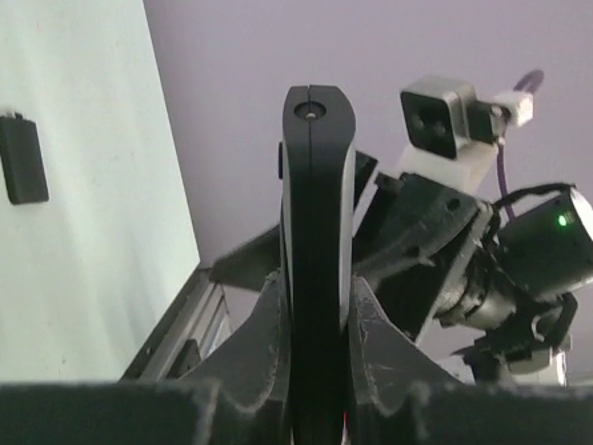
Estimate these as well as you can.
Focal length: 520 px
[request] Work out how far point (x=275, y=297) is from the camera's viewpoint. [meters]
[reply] 0.123
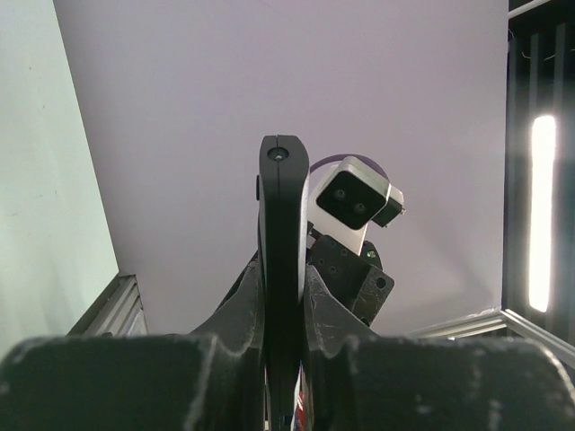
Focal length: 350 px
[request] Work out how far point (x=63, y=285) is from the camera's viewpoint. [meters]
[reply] 0.453
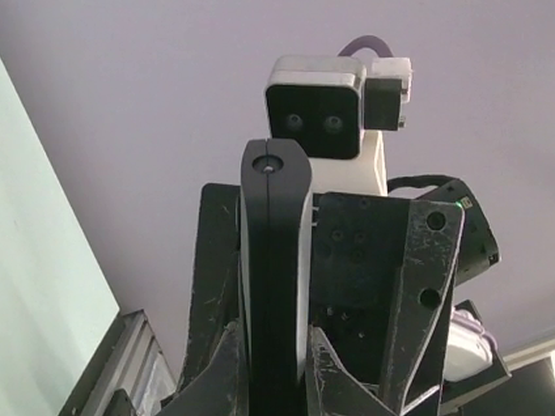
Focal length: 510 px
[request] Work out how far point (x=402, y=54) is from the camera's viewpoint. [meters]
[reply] 0.759
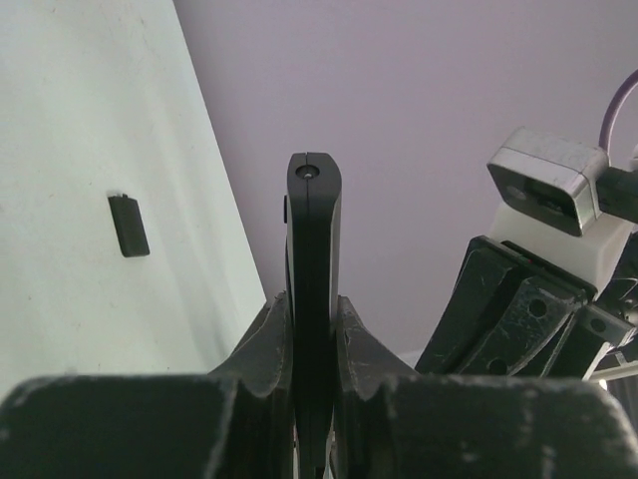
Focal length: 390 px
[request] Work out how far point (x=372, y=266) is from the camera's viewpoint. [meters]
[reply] 0.820
